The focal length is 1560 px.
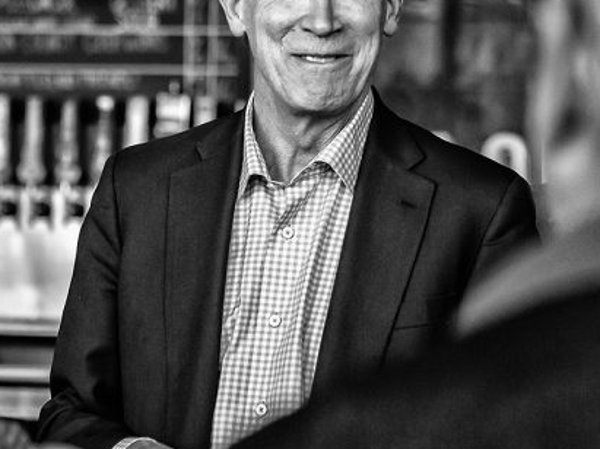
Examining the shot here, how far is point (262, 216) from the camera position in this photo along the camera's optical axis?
2.11 m

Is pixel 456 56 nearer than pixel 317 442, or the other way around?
pixel 317 442

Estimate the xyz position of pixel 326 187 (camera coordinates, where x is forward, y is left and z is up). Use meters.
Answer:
(2.10, -0.04, 0.05)

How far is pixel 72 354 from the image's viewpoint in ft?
6.79

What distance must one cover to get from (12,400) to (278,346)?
92.1 inches

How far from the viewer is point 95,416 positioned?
2.04 metres

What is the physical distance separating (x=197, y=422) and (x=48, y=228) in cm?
227

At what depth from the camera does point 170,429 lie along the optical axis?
2032 mm

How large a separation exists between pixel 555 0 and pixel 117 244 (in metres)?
1.34

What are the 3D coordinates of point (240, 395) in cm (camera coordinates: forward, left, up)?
(201, 8, -22)

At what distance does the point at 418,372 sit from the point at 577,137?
179mm

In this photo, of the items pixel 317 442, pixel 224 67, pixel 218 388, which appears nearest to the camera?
pixel 317 442

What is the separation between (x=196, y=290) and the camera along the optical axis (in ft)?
6.70

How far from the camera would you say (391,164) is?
2.08 metres

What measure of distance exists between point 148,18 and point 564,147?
11.8ft

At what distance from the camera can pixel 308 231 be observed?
6.83 feet

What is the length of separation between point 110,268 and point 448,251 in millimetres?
459

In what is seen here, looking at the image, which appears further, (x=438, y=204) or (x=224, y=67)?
(x=224, y=67)

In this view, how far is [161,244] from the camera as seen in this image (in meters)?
2.09

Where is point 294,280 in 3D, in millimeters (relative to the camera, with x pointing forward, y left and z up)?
(2044, 8, -74)

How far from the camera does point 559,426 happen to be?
70 cm

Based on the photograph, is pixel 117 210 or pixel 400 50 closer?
pixel 117 210

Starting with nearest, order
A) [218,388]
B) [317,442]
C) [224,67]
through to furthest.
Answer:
[317,442], [218,388], [224,67]
